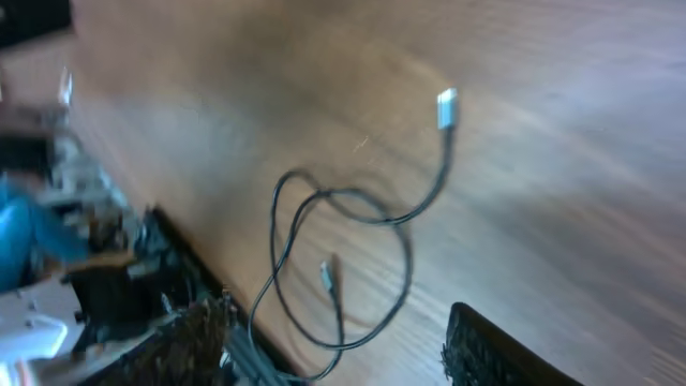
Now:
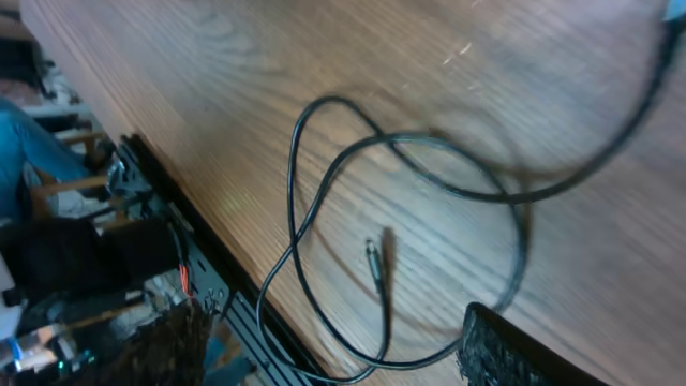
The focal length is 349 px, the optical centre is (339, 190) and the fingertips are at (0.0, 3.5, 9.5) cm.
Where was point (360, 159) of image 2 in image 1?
[314, 210]
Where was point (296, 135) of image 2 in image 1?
[274, 198]
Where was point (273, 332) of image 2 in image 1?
[261, 347]
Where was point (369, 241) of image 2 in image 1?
[323, 265]
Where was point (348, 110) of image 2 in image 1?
[305, 180]
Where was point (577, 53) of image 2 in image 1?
[415, 142]
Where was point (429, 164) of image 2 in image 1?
[351, 208]
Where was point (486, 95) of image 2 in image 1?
[377, 166]
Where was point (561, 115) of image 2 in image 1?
[412, 174]
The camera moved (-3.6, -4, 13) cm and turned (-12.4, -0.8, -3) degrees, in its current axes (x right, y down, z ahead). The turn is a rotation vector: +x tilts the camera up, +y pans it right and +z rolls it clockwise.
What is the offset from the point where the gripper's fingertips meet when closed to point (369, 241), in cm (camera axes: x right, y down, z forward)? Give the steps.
Match in image 1: (323, 265)
Lens distortion: small
Corrected for the turn = (323, 265) rotated by (12.4, 0.8, 3) degrees = (326, 188)
Shift in y = 188 - 241 = -53 px
Pixels from centre = 188 - 190 = -2 px
Depth = (focal length * move down - pixels from centre * move ahead) / shift = (349 * (-4) - (-2) * 13) / (-53) = (-1396 - (-26)) / (-53) = -1370 / (-53) = 25.8 cm
Right of the camera = (x - centre x) * depth / focal length = (369 - 339) * 25.8 / 349 = 2.2 cm
Down from the camera = (y - centre y) * depth / focal length = (241 - 190) * 25.8 / 349 = 3.8 cm
From the fingertips = (right, down, depth) - fingertips = (2.2, 3.8, 25.8) - (0.0, 3.5, 9.5) = (2.2, 0.3, 16.3) cm
Between the fingers? no
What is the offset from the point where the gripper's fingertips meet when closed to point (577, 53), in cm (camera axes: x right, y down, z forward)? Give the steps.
Match in image 1: (415, 142)
Lens distortion: small
Corrected for the turn = (415, 142) rotated by (12.4, 0.8, 3) degrees = (429, 66)
Shift in x = 429 - 577 = -148 px
Pixels from centre = 429 - 339 = 90 px
Depth = (focal length * move right - pixels from centre * move ahead) / shift = (349 * (-3.6) - 90 * 13) / (-148) = (-1256.4 - 1170) / (-148) = -2426.4 / (-148) = 16.4 cm
Right of the camera: about 11.3 cm
Down from the camera: about -6.6 cm
From the fingertips = (right, down, depth) - fingertips = (11.3, -6.6, 16.4) - (0.0, 3.5, 9.5) = (11.3, -10.1, 6.9) cm
Between the fingers? no
